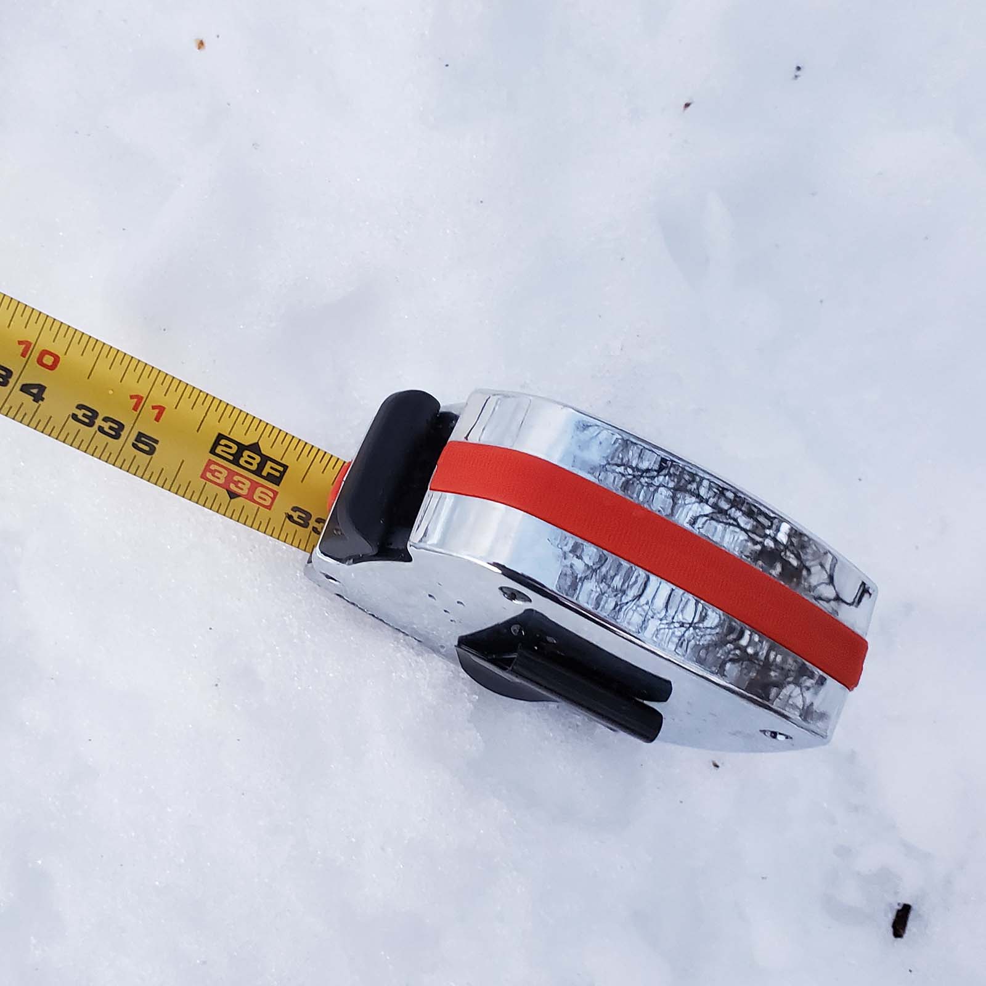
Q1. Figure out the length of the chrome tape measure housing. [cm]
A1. At full length, the chrome tape measure housing measures close to 9.3 cm.

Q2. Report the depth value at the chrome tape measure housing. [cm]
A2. The chrome tape measure housing has a depth from the camera of 23.7 cm.

